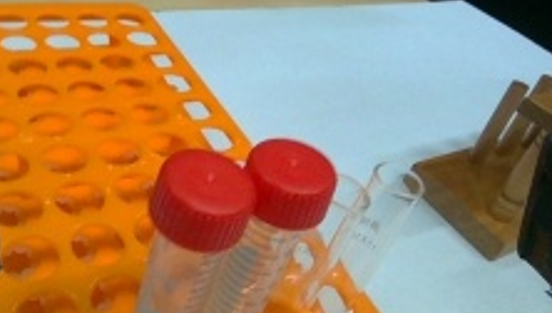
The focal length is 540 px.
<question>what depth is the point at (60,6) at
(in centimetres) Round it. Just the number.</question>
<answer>29</answer>
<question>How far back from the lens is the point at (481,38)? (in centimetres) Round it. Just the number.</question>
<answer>58</answer>
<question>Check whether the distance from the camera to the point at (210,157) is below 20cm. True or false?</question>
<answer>true</answer>
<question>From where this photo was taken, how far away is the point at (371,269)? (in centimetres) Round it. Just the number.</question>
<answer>18</answer>
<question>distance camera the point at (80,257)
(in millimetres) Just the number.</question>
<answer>179</answer>
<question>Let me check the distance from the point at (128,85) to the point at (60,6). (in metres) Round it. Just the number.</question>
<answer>0.08</answer>
